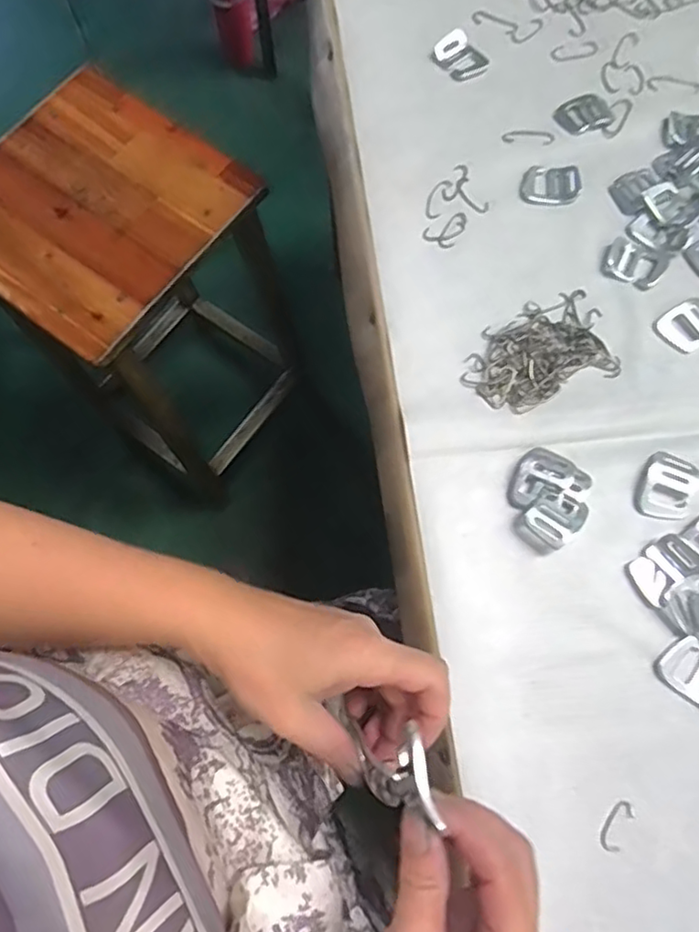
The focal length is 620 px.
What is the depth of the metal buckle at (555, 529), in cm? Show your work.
Edges: (534, 550), (583, 501)
True size ≈ 4.6 cm
Size in pixels = √((583 − 534)² + (550 − 501)²) = 69 px
Depth = focal length × true size / size in pixels = 620 × 4.6 / 69 = 41.3 cm
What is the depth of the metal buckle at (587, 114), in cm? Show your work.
Edges: (555, 122), (608, 106)
True size ≈ 4.7 cm
Size in pixels = √((608 − 555)² + (122 − 106)²) = 55 px
Depth = focal length × true size / size in pixels = 620 × 4.7 / 55 = 53.0 cm
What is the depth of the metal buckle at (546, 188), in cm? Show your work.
Edges: (518, 187), (581, 185)
True size ≈ 5.1 cm
Size in pixels = √((581 − 518)² + (187 − 185)²) = 63 px
Depth = focal length × true size / size in pixels = 620 × 5.1 / 63 = 50.2 cm
